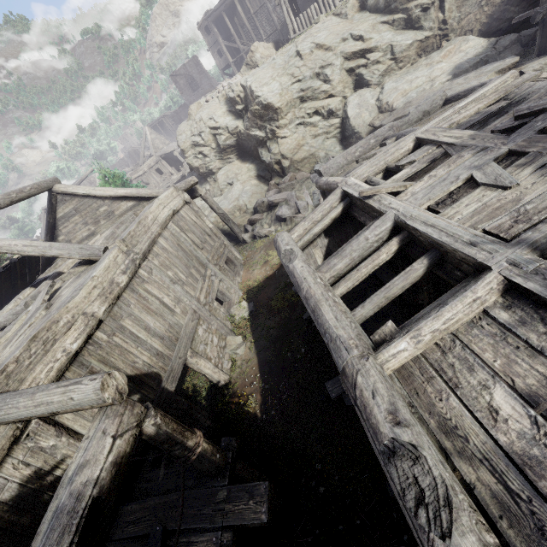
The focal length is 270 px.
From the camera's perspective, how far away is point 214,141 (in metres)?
19.4

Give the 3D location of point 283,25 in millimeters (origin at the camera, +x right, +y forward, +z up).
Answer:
(1257, 34969, 31745)

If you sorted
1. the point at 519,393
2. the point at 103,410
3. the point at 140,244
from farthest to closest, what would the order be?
the point at 140,244 > the point at 103,410 > the point at 519,393

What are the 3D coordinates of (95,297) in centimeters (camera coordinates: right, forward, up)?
(-419, 643, -57)

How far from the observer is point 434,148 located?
6.09 m

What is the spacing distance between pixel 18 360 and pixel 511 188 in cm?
840

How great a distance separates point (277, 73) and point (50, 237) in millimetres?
14542

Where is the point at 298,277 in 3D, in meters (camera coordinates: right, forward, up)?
(0.49, 5.27, -0.07)

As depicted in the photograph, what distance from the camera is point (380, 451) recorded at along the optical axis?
270 cm

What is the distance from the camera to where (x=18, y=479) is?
13.4ft

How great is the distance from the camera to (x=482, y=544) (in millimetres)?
1895

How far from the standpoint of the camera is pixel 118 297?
696 cm

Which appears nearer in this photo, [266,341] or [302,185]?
[266,341]

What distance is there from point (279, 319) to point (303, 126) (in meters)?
11.8

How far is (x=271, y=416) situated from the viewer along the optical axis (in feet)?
24.4

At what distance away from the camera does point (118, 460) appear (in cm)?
328

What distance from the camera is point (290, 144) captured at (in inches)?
610

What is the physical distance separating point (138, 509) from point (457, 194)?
25.6 ft

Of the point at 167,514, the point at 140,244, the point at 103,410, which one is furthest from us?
the point at 140,244

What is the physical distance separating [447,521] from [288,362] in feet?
21.1

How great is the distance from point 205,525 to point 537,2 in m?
24.1

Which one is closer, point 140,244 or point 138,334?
point 138,334

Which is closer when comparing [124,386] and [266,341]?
[124,386]
